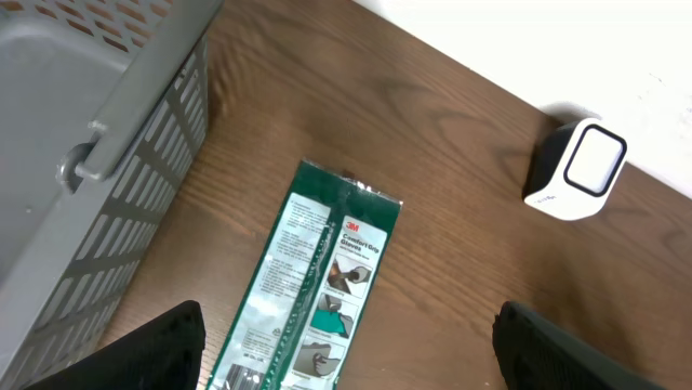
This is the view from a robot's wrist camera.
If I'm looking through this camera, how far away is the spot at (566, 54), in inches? around 17.4 inches
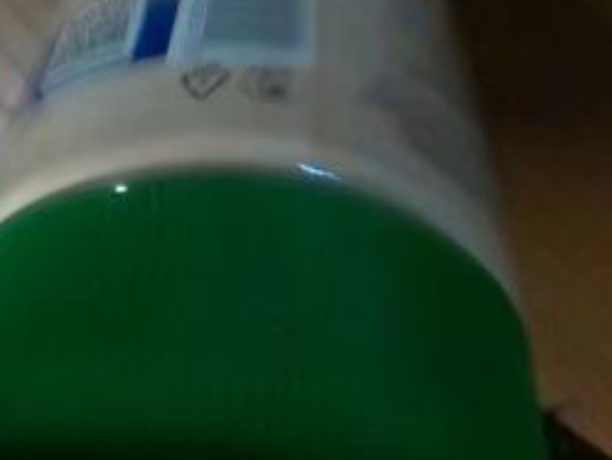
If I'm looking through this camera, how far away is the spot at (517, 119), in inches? around 7.5 inches
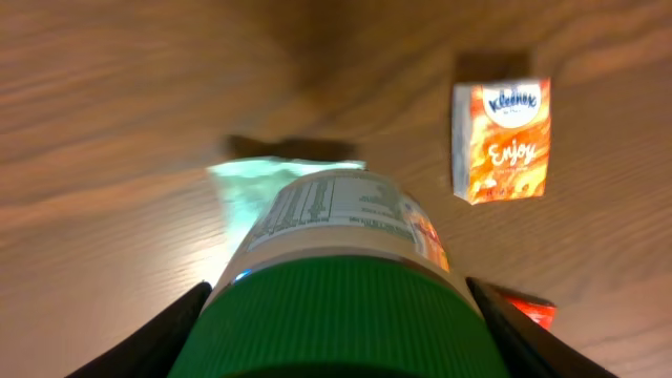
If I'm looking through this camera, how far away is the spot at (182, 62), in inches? around 7.7 inches
